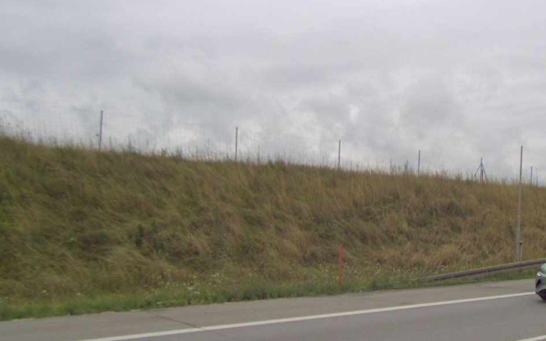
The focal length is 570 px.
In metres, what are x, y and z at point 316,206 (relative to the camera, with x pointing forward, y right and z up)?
(21.85, 1.68, -1.30)

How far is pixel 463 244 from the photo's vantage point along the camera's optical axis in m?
23.6

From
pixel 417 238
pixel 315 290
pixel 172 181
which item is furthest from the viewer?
pixel 417 238

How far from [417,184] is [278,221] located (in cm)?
917

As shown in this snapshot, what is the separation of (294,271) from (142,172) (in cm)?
745

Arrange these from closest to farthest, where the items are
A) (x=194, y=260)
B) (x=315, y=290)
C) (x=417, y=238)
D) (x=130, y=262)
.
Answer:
(x=315, y=290) → (x=130, y=262) → (x=194, y=260) → (x=417, y=238)

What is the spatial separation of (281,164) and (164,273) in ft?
29.0

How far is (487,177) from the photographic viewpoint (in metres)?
30.3

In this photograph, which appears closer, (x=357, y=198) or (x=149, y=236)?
(x=149, y=236)

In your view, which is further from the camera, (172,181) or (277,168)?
(277,168)

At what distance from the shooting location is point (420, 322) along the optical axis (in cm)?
927

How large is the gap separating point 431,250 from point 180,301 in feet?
40.8

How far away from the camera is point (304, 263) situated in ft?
61.7

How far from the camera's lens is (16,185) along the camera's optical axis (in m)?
17.3

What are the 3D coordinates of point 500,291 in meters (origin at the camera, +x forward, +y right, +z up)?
(14.10, 5.96, -3.03)

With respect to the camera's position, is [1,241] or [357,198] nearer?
[1,241]

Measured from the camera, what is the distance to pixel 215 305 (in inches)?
483

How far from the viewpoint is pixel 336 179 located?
80.0 feet

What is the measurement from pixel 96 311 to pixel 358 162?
653 inches

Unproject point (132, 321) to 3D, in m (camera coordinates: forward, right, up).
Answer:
(10.19, -2.41, -2.52)

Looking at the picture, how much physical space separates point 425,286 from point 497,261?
5936mm

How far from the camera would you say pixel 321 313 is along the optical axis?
10551mm

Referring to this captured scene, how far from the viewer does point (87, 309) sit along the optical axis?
471 inches
